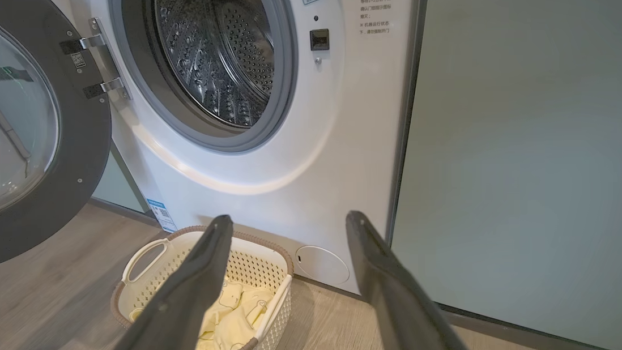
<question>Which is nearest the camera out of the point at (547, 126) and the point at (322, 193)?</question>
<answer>The point at (547, 126).</answer>
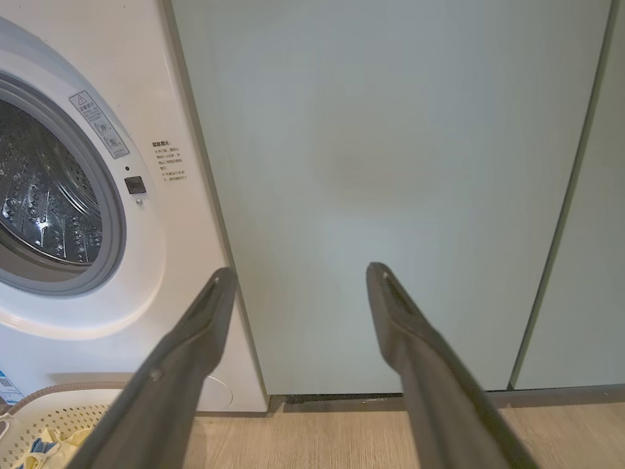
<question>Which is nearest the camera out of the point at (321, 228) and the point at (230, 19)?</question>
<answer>The point at (230, 19).</answer>
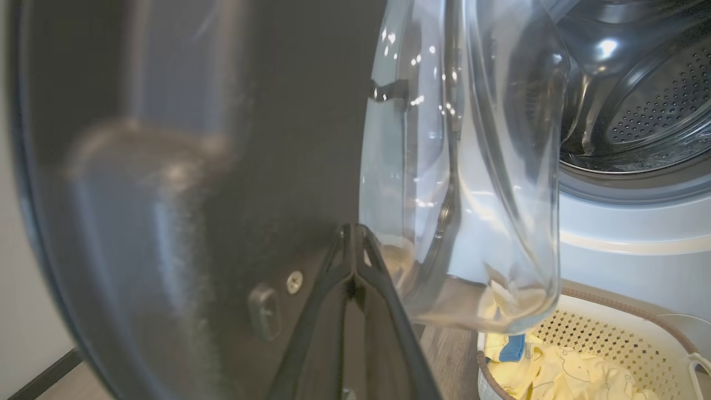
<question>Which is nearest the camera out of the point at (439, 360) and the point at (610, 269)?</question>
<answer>The point at (610, 269).</answer>
